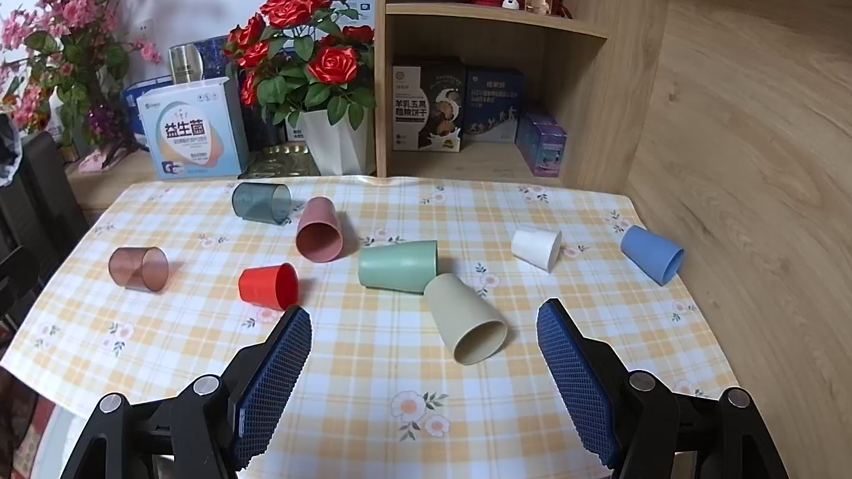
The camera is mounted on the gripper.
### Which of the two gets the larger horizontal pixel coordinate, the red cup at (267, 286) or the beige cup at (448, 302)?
the beige cup

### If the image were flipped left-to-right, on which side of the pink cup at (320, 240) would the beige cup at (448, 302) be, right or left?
left

